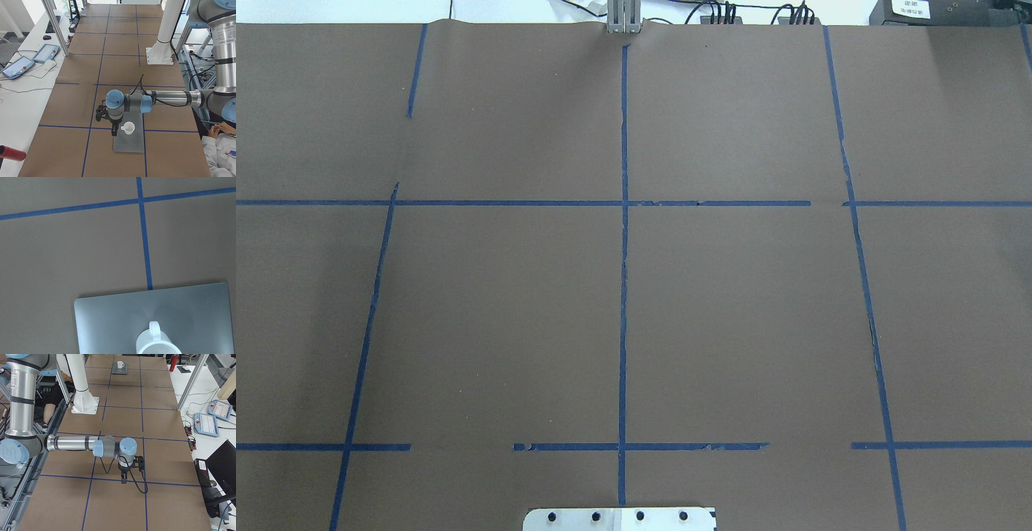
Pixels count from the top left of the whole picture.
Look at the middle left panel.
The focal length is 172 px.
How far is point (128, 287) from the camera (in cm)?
34.4
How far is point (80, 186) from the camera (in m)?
0.343
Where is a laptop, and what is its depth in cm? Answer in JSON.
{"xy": [110, 324], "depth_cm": 33.8}
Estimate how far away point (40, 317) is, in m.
0.350
